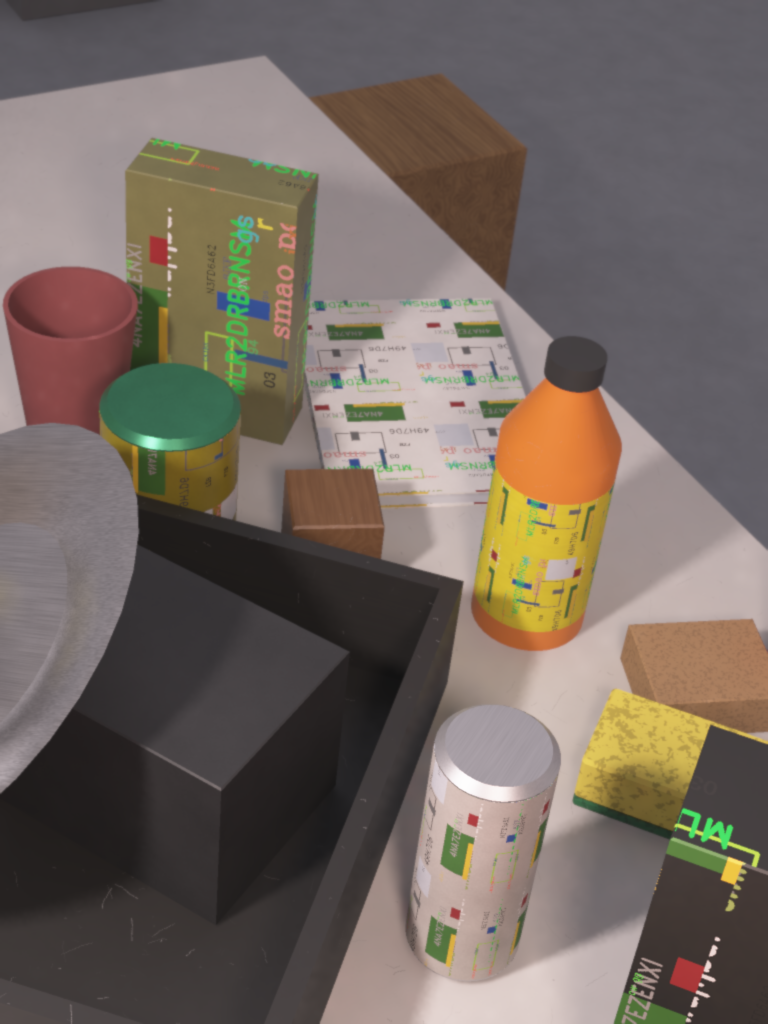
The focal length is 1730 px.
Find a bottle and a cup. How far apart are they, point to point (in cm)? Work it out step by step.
Bottle: pixel (548, 504), depth ~ 88.1 cm
Cup: pixel (69, 365), depth ~ 96.0 cm
Difference in the image plane ~ 26.9 cm
Depth difference = 96.0 - 88.1 = 7.9 cm
Straight-line distance = sqrt(difference in the image plane**2 + depth difference**2) = sqrt(26.9**2 + 7.9**2) = 28.0 cm
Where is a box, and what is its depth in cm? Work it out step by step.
Location: (223, 273)
Edges: (129, 285), (309, 298)
Size in the image = sqrt((309 - 129)**2 + (298 - 285)**2) = 180 px
Real size ~ 10.6 cm
Depth = focal length * real size / size in the image = 1730 * 10.6 / 180 = 101.9 cm
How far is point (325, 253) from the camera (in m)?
1.23
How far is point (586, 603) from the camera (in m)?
0.95
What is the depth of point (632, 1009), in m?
0.65
